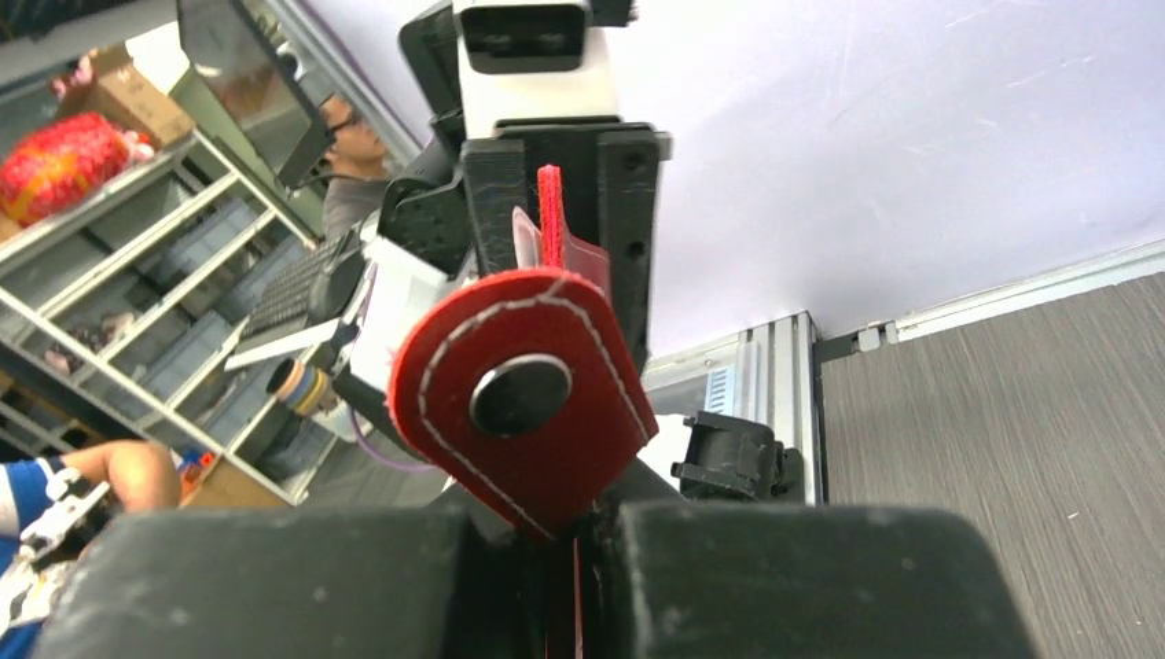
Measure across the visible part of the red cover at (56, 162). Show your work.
True size ≈ 39.7 cm
Opposite edges: (41, 130), (76, 202)
Size in pixels = sqrt((76 - 41)^2 + (202 - 130)^2) = 80 px
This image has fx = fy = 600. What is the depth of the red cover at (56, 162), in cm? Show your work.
Distance = focal length * true size / size in pixels = 600 * 39.7 / 80 = 297.8 cm
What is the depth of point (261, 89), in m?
0.584
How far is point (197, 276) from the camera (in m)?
3.528
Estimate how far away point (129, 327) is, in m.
3.197
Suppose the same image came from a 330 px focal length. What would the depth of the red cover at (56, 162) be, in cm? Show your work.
Distance = focal length * true size / size in pixels = 330 * 39.7 / 80 = 163.8 cm
